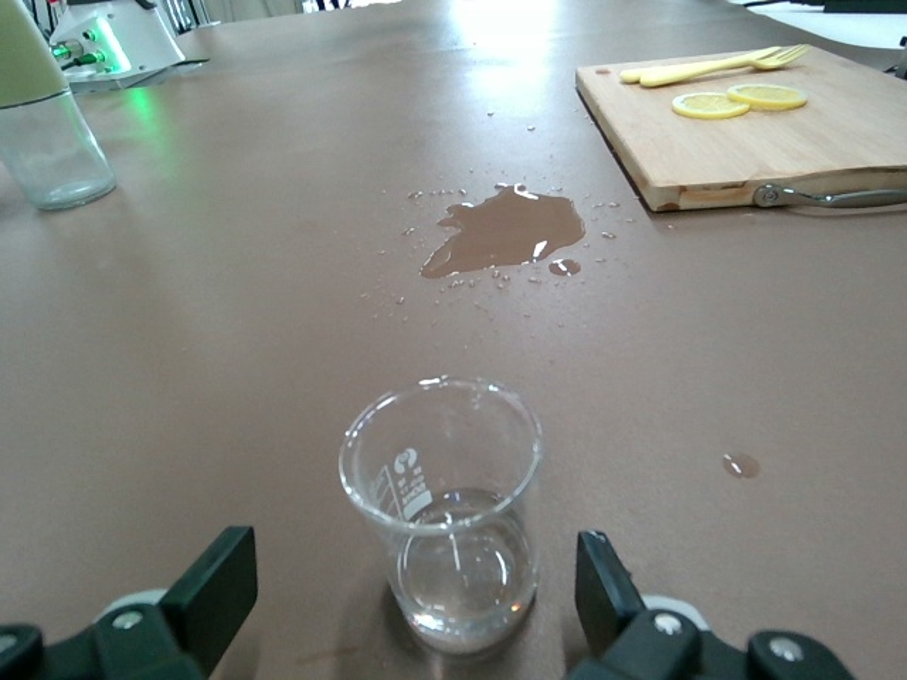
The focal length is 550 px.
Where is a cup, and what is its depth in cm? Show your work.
Position in the image: (442, 502)
Endpoints: (435, 649), (441, 378)
Apparent span = sqrt((441 - 435)**2 + (649 - 378)**2) = 271 px
Actual span ~ 8.3 cm
Distance from the camera = focal length * actual span / apparent span = 550 * 8.3 / 271 = 16.8 cm
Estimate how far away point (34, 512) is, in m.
0.208
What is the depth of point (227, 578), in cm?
13.0
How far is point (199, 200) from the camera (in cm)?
44.9
